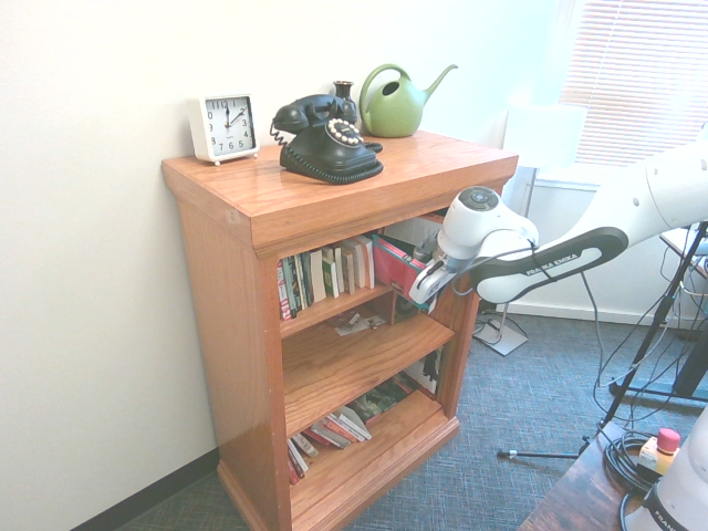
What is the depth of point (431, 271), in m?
0.881
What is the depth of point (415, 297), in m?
0.924
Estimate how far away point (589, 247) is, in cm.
65.1
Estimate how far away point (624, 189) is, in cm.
63.0
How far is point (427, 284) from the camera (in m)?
0.888
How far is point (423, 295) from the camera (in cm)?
90.6
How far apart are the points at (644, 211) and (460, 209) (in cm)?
27.6
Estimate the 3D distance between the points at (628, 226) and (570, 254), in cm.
8.5
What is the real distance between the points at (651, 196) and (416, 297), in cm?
44.8
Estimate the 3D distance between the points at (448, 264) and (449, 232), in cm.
8.1
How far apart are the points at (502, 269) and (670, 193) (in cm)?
24.8
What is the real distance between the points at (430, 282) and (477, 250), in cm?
10.9
